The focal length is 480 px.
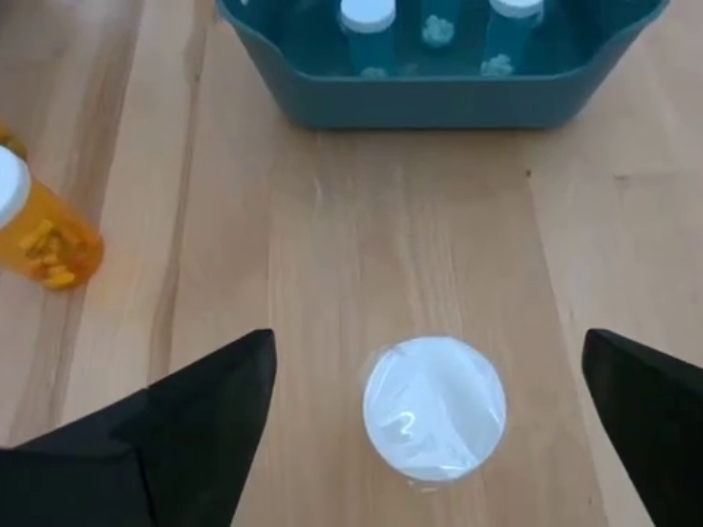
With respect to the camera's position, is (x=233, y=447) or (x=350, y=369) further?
(x=350, y=369)

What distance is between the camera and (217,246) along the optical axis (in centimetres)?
25.3

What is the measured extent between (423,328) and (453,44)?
7.20 inches

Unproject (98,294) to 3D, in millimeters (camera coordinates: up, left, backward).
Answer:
(-16, 128, -248)

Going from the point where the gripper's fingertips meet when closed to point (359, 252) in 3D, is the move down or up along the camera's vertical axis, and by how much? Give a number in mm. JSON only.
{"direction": "up", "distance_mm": 25}

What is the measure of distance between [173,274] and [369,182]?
4.47 inches

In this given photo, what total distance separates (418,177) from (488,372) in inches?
5.42

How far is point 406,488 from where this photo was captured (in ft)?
0.641

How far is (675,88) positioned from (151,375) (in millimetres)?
330

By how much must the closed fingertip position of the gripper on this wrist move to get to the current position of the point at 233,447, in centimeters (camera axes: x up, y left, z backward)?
(-1.4, 3.9, 2.3)

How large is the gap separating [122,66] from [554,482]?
343 mm

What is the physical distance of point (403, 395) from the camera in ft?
0.484

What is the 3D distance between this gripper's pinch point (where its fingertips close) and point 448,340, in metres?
0.048

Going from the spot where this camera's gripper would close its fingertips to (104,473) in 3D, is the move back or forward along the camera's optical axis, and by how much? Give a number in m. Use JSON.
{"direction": "back", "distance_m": 0.054}

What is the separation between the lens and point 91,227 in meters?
0.257

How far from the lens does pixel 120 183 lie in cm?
27.5

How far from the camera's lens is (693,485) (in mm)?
70

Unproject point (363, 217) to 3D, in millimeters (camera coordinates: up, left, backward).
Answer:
(24, -7, -251)

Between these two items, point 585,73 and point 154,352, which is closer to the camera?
point 585,73

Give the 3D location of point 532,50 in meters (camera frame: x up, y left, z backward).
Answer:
(0.131, -0.112, -0.283)

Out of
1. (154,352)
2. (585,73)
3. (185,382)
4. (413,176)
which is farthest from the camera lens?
(413,176)

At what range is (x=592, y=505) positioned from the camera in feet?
0.607

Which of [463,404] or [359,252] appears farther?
[359,252]

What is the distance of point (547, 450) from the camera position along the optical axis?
0.195 m

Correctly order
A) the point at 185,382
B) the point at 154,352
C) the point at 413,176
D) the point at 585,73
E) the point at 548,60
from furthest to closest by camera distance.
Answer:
the point at 548,60, the point at 413,176, the point at 154,352, the point at 585,73, the point at 185,382

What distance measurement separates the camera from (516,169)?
255mm

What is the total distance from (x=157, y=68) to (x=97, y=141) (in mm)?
63
